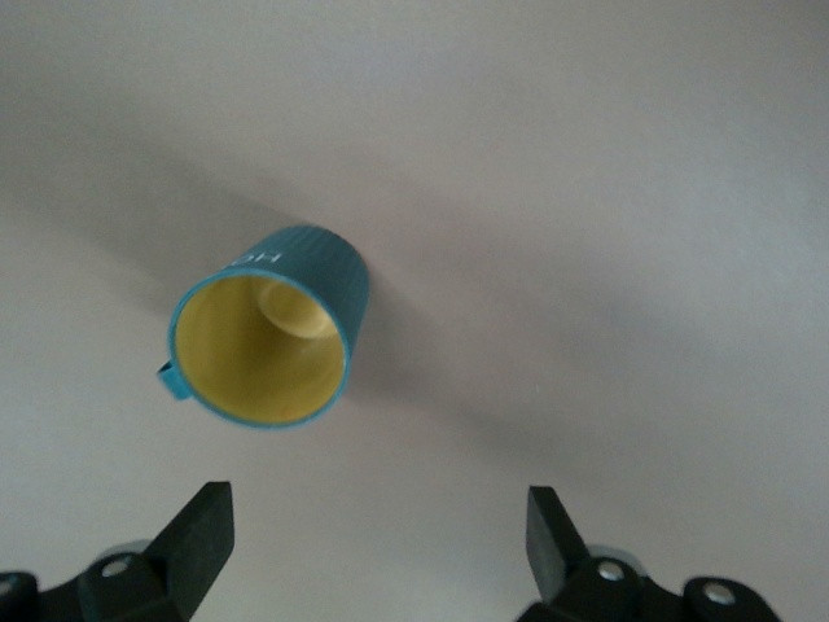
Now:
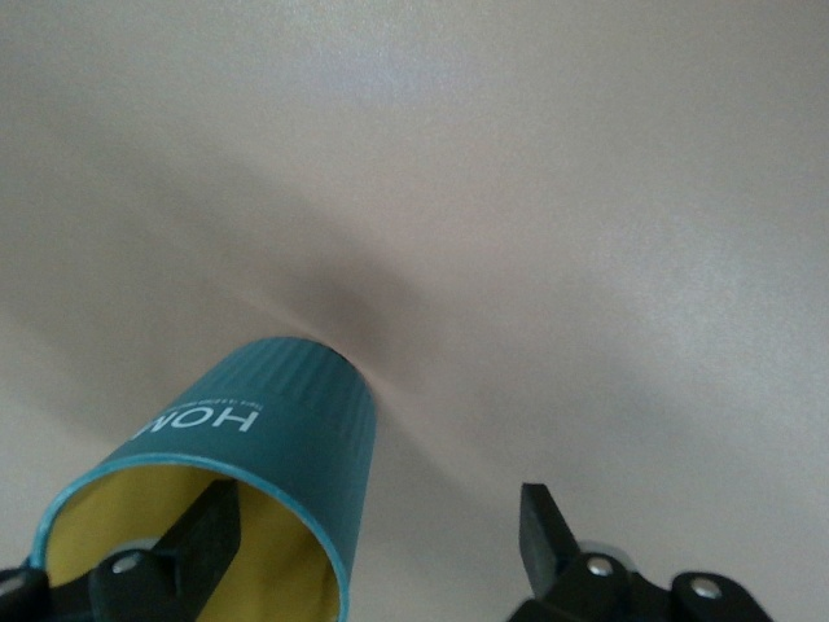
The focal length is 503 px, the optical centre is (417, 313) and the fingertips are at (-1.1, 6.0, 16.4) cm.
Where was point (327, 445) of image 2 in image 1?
[328, 274]
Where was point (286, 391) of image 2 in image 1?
[298, 245]
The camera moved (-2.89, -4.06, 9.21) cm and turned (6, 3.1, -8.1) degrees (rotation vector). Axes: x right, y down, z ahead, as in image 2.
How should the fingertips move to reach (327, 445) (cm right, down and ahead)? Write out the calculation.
Match in image 1: (328, 274)
Lens distortion: small
With the camera's turn undone = (328, 274) rotated by (-6, -3.1, 8.1) degrees = (303, 312)
Shift in y = 312 − 445 = -133 px
Pixels from centre = 312 − 313 = -1 px
Depth = (focal length × move down − pixels from centre × move ahead) / shift = (503 × (-4.06) − (-1) × 9.21) / (-133) = (-2042.18 − (-9.21)) / (-133) = -2032.97 / (-133) = 15.3 cm
Right of the camera = (x − centre x) × depth / focal length = (327 − 417) × 15.3 / 503 = -2.7 cm
Down from the camera = (y − centre y) × depth / focal length = (445 − 313) × 15.3 / 503 = 4.0 cm
From the fingertips = (right, down, depth) − fingertips = (-2.7, 4.0, 15.3) − (-1.1, 6.0, 16.4) = (-1.6, -2.0, -1.1) cm
Between the fingers? no
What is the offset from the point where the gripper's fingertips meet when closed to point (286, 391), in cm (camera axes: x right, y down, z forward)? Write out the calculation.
Match in image 1: (298, 245)
Lens distortion: small
With the camera's turn undone = (298, 245) rotated by (-6, -3.1, 8.1) degrees = (277, 279)
Shift in y = 279 − 391 = -112 px
Pixels from centre = 279 − 313 = -34 px
Depth = (focal length × move down − pixels from centre × move ahead) / shift = (503 × (-4.06) − (-34) × 9.21) / (-112) = (-2042.18 − (-313.14)) / (-112) = -1729.04 / (-112) = 15.4 cm
Right of the camera = (x − centre x) × depth / focal length = (286 − 417) × 15.4 / 503 = -4.0 cm
Down from the camera = (y − centre y) × depth / focal length = (391 − 313) × 15.4 / 503 = 2.4 cm
From the fingertips = (right, down, depth) − fingertips = (-4.0, 2.4, 15.4) − (-1.1, 6.0, 16.4) = (-2.9, -3.6, -1.0) cm
Between the fingers? no
